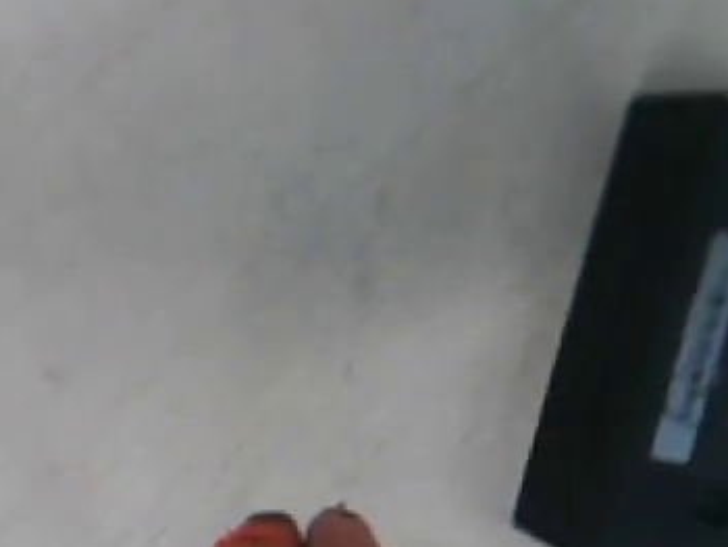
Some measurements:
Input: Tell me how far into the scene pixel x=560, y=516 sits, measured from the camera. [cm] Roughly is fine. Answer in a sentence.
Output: Along the camera's viewing axis, pixel x=560, y=516 is 19 centimetres out.
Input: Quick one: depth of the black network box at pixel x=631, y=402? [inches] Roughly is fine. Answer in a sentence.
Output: Seen from the camera, the black network box at pixel x=631, y=402 lies at a depth of 7 inches.
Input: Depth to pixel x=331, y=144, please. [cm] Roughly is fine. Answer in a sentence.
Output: Looking through the camera, pixel x=331, y=144 is about 17 centimetres away.
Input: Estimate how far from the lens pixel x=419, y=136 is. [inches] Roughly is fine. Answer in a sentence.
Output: The camera is separated from pixel x=419, y=136 by 7 inches.
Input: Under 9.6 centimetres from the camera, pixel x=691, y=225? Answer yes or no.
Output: No
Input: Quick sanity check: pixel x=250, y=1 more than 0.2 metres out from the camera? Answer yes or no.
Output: No
